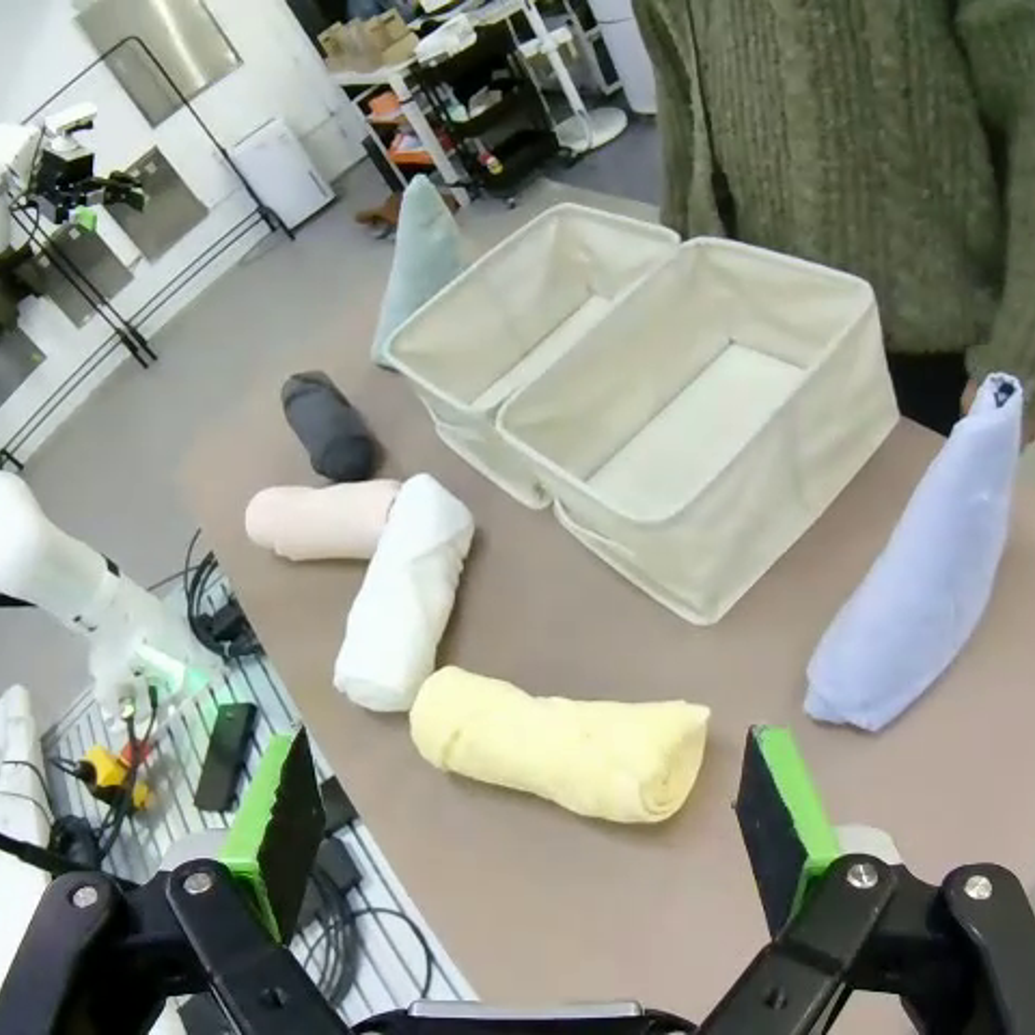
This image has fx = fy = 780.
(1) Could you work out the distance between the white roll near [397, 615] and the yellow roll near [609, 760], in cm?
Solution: 24.8 centimetres
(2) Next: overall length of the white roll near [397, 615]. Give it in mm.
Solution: 220 millimetres
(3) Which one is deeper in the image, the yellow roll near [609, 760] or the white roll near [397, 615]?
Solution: the white roll
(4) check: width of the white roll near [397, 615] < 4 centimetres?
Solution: no
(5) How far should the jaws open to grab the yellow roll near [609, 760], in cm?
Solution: 7.3 centimetres
